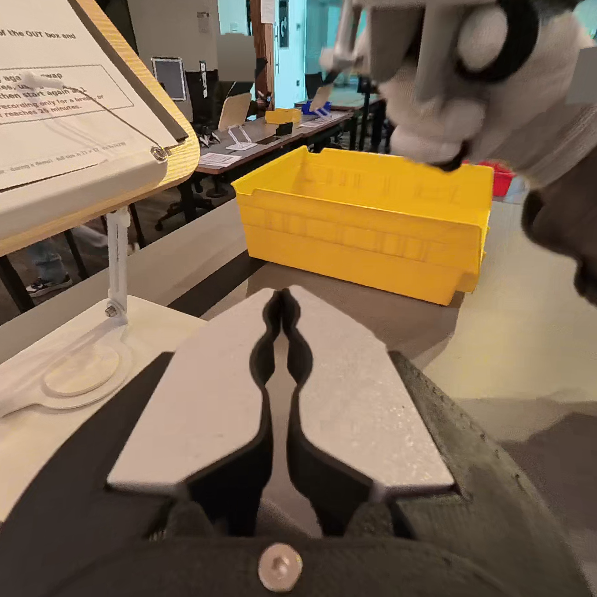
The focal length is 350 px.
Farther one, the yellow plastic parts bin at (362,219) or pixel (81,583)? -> yellow plastic parts bin at (362,219)
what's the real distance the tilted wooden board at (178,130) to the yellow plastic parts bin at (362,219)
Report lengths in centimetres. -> 19.8
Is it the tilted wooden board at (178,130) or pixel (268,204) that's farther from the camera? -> pixel (268,204)
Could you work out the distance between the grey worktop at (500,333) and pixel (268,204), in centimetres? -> 29.1
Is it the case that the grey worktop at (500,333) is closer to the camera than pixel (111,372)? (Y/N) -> N
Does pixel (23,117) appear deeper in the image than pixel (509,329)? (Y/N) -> N
